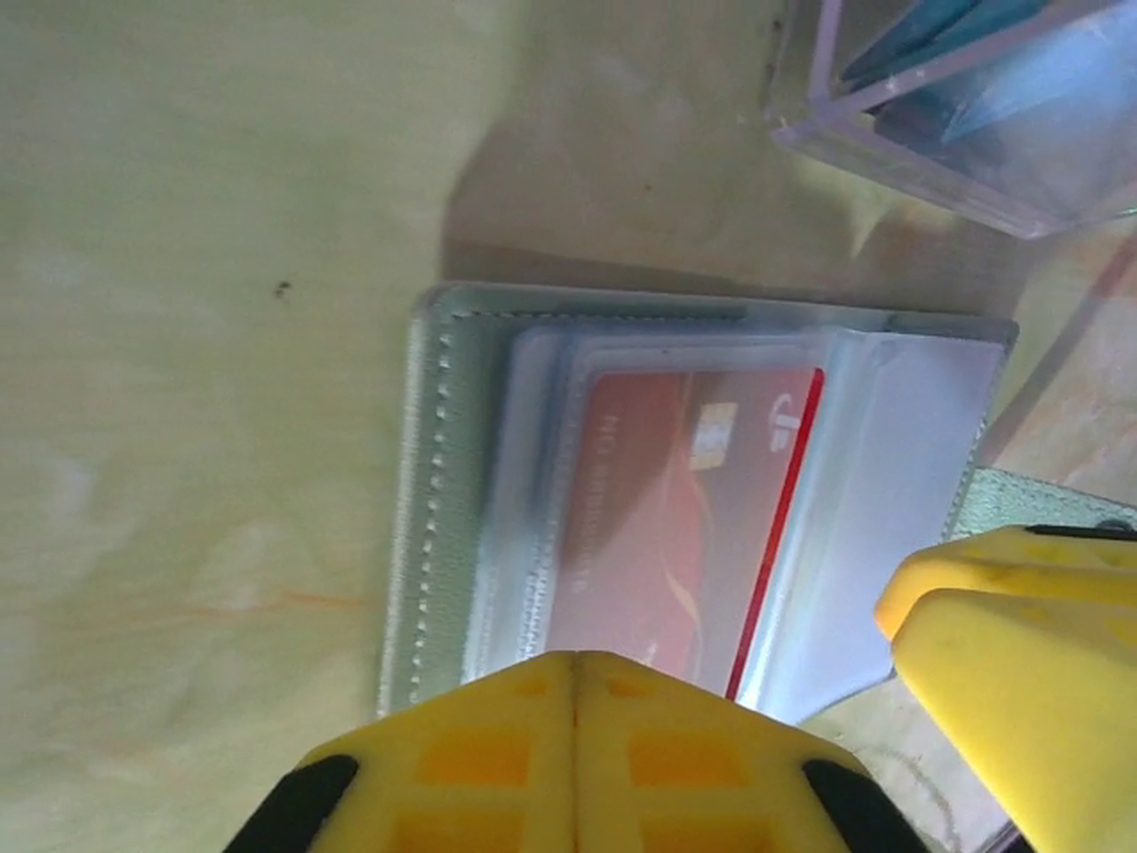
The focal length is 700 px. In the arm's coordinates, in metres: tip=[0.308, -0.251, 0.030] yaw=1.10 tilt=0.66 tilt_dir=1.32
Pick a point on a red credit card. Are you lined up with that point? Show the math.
Red credit card: pixel (684, 507)
Going straight down, the gripper lands at: (542, 613)
Error right in the image ≈ 0.026 m
Error up in the image ≈ 0.011 m
Image right, in the arm's axes = (cos(yaw), sin(yaw)) = (cos(1.10), sin(1.10)) = (0.454, 0.891)
Image up, in the arm's axes = (-sin(yaw), cos(yaw)) = (-0.891, 0.454)
Move = error right × image right + error up × image up = 0.026 × (0.454, 0.891) + 0.011 × (-0.891, 0.454) = (0.002, 0.028) m
New position = tip + move = (0.308, -0.251) + (0.002, 0.028) = (0.310, -0.223) m
Distance to move = √(0.002² + 0.028²) = 0.028 m
Lined up (within 0.02 m)? 0.028 ≥ 0.02, so no
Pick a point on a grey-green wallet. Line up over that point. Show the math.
Grey-green wallet: pixel (445, 498)
Going straight down, the gripper lands at: (542, 613)
Error right in the image ≈ -0.012 m
Error up in the image ≈ 0.021 m
Image right, in the arm's axes = (cos(yaw), sin(yaw)) = (cos(1.10), sin(1.10)) = (0.454, 0.891)
Image up, in the arm's axes = (-sin(yaw), cos(yaw)) = (-0.891, 0.454)
Move = error right × image right + error up × image up = -0.012 × (0.454, 0.891) + 0.021 × (-0.891, 0.454) = (-0.024, -0.001) m
New position = tip + move = (0.308, -0.251) + (-0.024, -0.001) = (0.284, -0.252) m
Distance to move = √((-0.024)² + (-0.001)²) = 0.024 m
Lined up already (within 0.02 m)? 0.024 ≥ 0.02, so no
